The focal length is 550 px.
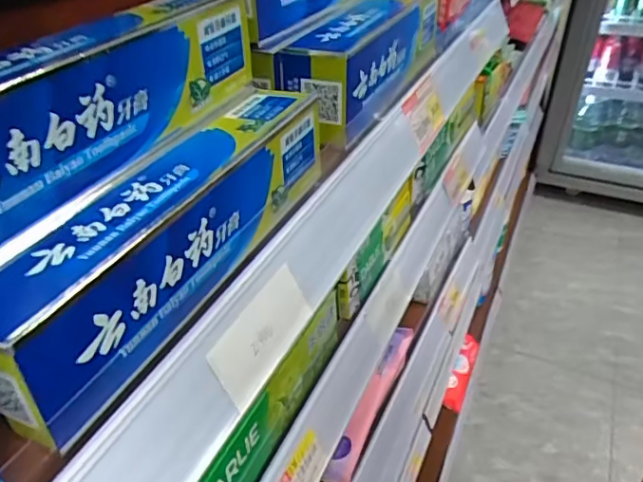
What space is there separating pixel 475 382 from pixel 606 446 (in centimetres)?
40.8

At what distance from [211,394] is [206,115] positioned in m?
0.12

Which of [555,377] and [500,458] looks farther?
[555,377]

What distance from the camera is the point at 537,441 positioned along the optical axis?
1.72m

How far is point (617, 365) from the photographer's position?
6.743 feet

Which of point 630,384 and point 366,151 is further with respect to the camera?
point 630,384

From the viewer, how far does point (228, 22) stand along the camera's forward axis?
243mm

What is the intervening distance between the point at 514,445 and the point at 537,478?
10.8 cm

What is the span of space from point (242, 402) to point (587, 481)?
173.5 centimetres

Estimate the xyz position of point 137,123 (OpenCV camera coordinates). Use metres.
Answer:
(-0.069, -0.044, 0.201)

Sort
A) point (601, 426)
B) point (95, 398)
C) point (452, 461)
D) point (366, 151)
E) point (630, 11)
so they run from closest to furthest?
point (95, 398) → point (366, 151) → point (452, 461) → point (601, 426) → point (630, 11)

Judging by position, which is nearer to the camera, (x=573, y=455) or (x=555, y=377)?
(x=573, y=455)

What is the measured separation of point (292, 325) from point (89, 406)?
10.0cm

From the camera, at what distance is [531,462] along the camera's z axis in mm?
1649

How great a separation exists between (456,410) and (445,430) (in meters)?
0.08

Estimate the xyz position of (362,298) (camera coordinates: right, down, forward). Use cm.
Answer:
(3.1, 4.5, 42.9)

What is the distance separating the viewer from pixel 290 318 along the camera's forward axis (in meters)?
0.24

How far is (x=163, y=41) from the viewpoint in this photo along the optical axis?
207 mm

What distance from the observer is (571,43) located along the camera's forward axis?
2491mm

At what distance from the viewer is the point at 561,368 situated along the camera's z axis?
2013mm

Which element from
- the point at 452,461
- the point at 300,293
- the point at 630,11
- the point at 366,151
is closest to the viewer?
the point at 300,293

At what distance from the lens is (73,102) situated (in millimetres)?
171

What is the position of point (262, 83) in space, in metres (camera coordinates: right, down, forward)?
(-0.033, -0.088, 0.306)
